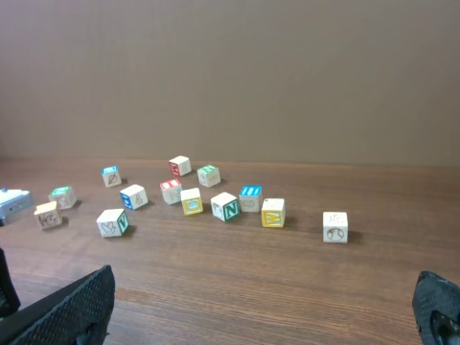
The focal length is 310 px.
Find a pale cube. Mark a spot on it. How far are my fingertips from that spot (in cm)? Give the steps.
Where the fingertips would meet: at (263, 285), depth: about 9.5 cm
Pale cube: at (334, 218), depth: about 39.8 cm
Forward = object depth - fingertip depth = 39.8 - 9.5 = 30.3 cm
Right of the fingertips: about 9.0 cm
Down from the fingertips: about 2.6 cm
Distance = sqrt(forward^2 + right^2 + down^2) = sqrt(30.3^2 + 9.0^2 + 2.6^2) = 31.7 cm
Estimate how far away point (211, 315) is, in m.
0.313
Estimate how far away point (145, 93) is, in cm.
67.2
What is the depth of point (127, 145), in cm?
74.5
